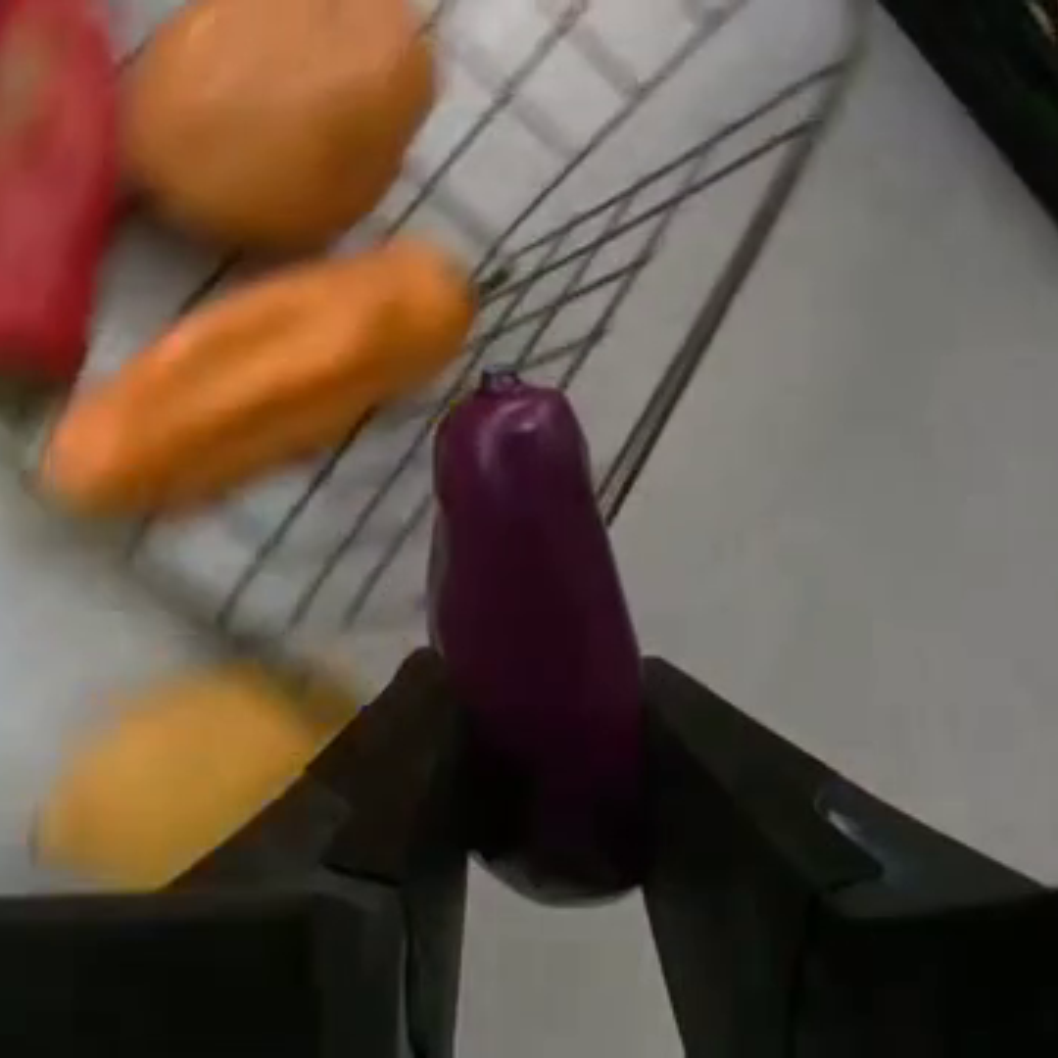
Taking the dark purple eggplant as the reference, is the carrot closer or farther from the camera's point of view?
farther
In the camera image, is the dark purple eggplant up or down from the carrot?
down
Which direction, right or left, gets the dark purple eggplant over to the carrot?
left
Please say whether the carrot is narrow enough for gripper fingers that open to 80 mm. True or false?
true
